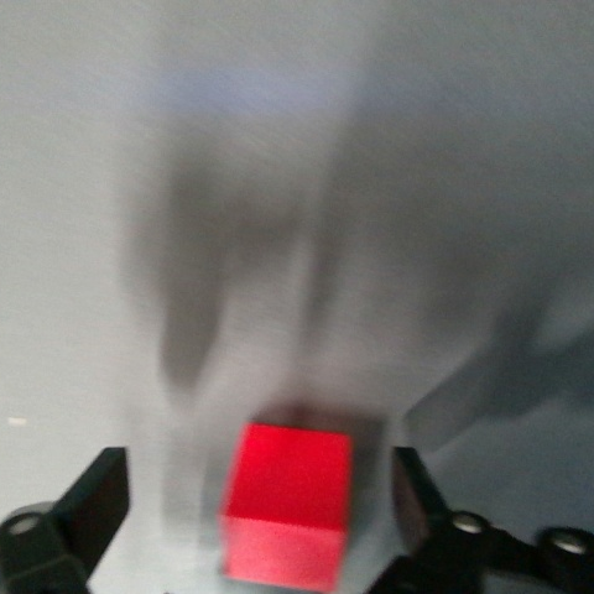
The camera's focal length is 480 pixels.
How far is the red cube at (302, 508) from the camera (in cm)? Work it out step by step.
Real span ≈ 3.4 cm
Endpoints: (224, 499), (347, 514)
Apparent span = √((347 − 224)² + (514 − 499)²) = 124 px
Depth = focal length × real span ÷ apparent span = 480 × 3.4 ÷ 124 = 13.2 cm
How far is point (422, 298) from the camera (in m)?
0.122
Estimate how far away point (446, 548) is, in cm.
9.9
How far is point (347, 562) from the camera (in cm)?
18.8
